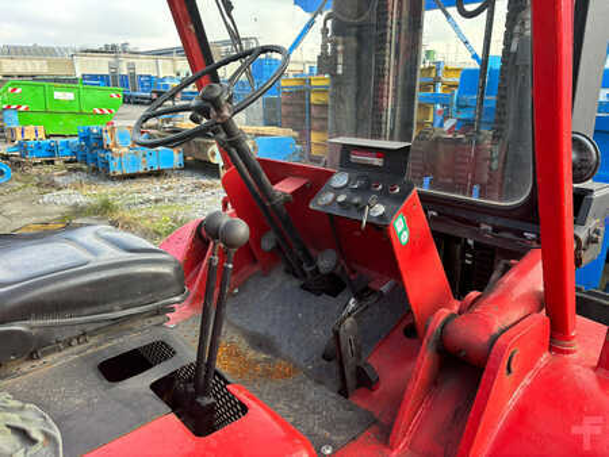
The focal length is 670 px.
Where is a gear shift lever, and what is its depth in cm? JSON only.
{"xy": [210, 356], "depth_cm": 133.7}
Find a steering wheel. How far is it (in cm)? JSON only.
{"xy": [203, 104], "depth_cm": 159.3}
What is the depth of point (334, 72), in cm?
195.2
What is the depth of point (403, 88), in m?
1.84
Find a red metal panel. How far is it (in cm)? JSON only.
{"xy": [420, 262], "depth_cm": 164.3}
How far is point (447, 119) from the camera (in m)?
1.75
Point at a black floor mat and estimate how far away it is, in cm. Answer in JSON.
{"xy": [298, 344], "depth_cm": 190.5}
